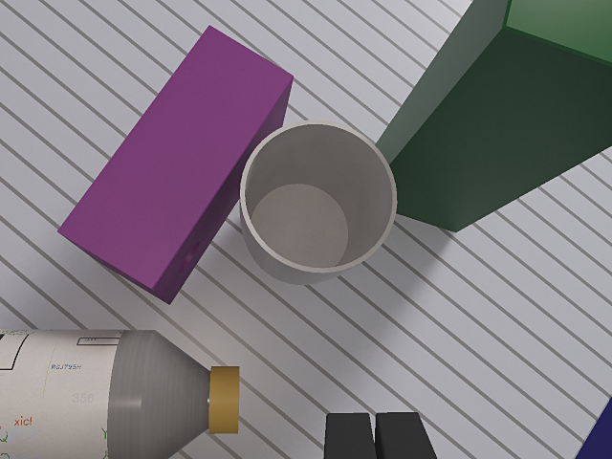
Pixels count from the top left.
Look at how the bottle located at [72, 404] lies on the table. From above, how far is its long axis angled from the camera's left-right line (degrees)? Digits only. 0
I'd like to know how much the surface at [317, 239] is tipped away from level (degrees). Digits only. 0
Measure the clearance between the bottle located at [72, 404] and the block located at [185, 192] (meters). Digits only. 0.015
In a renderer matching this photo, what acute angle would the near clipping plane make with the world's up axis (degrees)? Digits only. 75
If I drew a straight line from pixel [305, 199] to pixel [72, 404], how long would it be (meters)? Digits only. 0.157
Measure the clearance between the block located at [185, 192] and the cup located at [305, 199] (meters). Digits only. 0.004
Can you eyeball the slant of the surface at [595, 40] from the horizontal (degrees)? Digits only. 0
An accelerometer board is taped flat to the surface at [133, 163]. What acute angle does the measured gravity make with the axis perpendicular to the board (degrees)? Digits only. 0
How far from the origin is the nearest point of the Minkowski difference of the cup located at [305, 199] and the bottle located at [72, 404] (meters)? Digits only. 0.046
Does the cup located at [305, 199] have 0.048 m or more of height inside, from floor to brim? yes
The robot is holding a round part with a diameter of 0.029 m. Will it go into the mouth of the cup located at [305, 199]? yes
